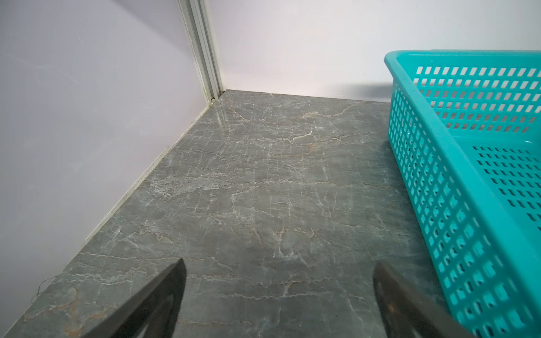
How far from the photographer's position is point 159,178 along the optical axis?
268 millimetres

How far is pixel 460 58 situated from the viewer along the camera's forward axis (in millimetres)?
242

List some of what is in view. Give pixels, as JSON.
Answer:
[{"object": "teal perforated basket", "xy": [456, 187]}]

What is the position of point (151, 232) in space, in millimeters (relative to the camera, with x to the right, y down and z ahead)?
(-137, 69, 212)

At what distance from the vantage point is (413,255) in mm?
178

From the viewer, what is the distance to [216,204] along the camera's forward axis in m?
0.233

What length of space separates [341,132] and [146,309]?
1.002ft

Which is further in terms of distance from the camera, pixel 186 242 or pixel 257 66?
pixel 257 66

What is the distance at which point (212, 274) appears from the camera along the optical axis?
0.180 metres

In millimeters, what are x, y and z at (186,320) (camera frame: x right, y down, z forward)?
(-72, 119, 157)

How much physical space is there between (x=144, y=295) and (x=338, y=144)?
0.277 m

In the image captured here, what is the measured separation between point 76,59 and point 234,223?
0.244m

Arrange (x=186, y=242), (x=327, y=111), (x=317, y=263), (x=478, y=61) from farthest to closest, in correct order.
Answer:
(x=327, y=111)
(x=478, y=61)
(x=186, y=242)
(x=317, y=263)

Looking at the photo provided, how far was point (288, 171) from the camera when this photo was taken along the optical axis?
26.2 centimetres

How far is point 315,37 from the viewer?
360mm

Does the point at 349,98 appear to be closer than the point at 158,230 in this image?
No

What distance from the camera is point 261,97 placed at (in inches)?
16.34

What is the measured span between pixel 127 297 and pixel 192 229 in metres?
0.073
